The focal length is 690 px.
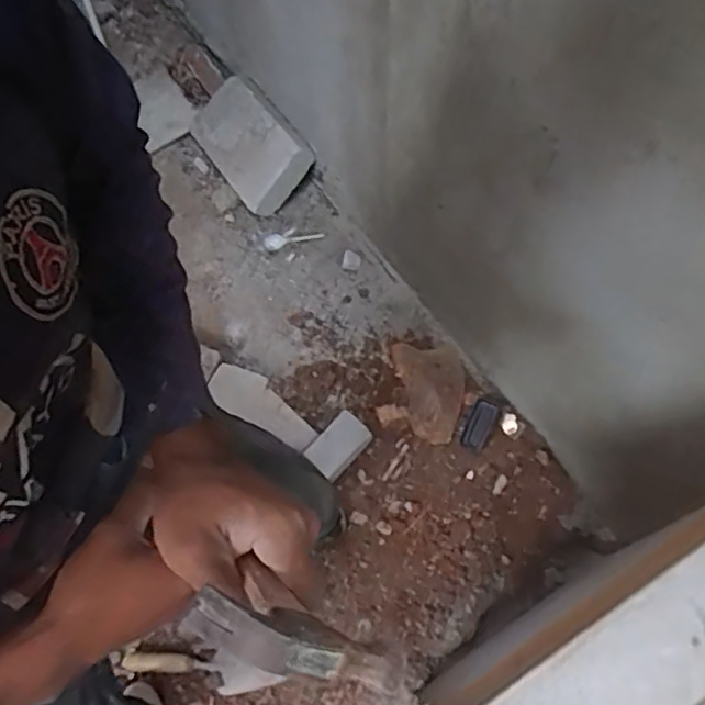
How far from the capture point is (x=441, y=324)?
1449mm

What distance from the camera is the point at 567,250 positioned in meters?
0.93

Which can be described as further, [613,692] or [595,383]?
[595,383]

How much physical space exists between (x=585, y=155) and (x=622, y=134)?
0.211 feet

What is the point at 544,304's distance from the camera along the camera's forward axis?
3.504 ft

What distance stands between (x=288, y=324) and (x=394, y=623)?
675 mm

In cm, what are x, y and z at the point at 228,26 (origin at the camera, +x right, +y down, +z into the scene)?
(-28.2, -74.3, 156.4)

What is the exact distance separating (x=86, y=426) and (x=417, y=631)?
906 millimetres

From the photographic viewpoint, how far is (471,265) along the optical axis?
3.996 feet

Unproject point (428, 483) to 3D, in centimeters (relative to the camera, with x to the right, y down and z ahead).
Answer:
(14.8, 25.4, 132.9)

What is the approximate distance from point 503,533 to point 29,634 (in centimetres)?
102.6

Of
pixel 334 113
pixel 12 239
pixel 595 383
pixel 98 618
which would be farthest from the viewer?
pixel 334 113

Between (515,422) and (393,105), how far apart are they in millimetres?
632

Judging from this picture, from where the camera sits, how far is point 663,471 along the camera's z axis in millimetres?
988

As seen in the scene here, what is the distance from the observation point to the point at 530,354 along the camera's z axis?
3.900 feet

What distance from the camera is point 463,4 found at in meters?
0.84

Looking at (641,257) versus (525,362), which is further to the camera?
(525,362)

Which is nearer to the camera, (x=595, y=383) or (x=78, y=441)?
(x=78, y=441)

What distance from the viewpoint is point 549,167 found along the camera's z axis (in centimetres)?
86.9

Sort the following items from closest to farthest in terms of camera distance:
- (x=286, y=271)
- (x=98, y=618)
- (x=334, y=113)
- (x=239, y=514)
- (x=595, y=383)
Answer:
(x=239, y=514)
(x=98, y=618)
(x=595, y=383)
(x=334, y=113)
(x=286, y=271)

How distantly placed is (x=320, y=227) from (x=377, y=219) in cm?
20.3

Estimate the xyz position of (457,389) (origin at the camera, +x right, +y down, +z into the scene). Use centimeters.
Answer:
(21.5, 7.5, 140.3)

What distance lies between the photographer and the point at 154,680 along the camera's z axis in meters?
1.23
